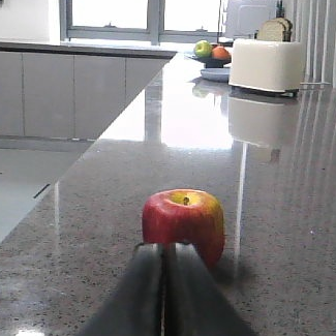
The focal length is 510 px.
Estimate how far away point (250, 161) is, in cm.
80.4
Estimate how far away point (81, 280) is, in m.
0.407
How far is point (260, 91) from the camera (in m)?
1.655
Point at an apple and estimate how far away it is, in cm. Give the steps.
Location: (183, 220)
Edges: (143, 207), (224, 234)
Span in the image = √((224 - 143)² + (234 - 207)²) = 85 px
Physical span ≈ 7.3 cm
Distance = focal length × physical span / span in the image = 510 × 7.3 / 85 = 43.8 cm
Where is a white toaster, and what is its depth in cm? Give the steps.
Location: (265, 66)
Edges: (229, 64), (302, 68)
Span in the image = √((302 - 229)² + (68 - 64)²) = 73 px
Physical span ≈ 23.8 cm
Distance = focal length × physical span / span in the image = 510 × 23.8 / 73 = 166.3 cm
